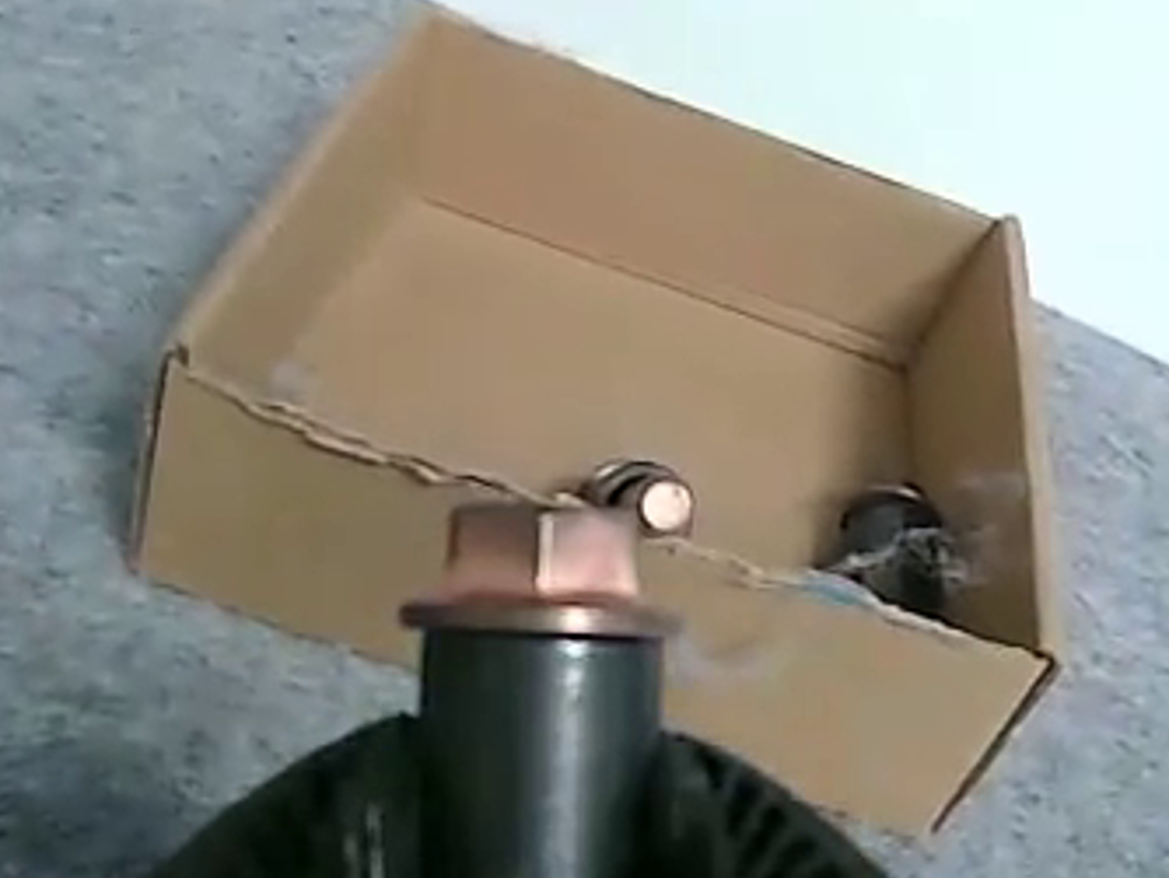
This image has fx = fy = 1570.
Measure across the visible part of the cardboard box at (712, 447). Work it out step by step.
Real span ~ 14.8 cm
Opposite edges: (219, 269), (1048, 569)
Apparent span = sqrt((1048 - 219)**2 + (569 - 269)**2) = 882 px
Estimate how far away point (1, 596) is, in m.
0.261
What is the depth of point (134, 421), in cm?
30.2
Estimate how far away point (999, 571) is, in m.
0.285
